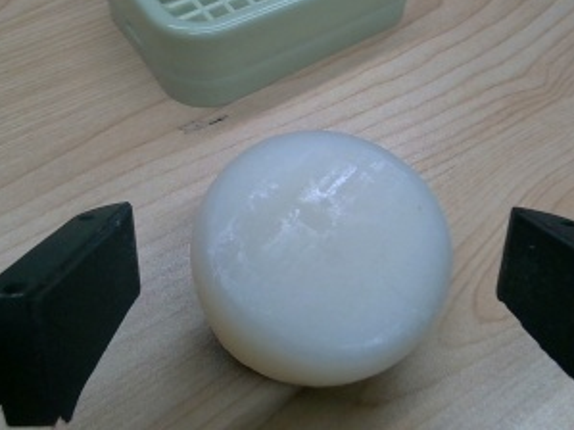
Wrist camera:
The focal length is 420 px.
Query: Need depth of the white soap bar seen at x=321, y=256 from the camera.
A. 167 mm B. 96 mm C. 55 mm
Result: B
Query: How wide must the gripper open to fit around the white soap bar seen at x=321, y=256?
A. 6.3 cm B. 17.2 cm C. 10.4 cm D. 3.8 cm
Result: A
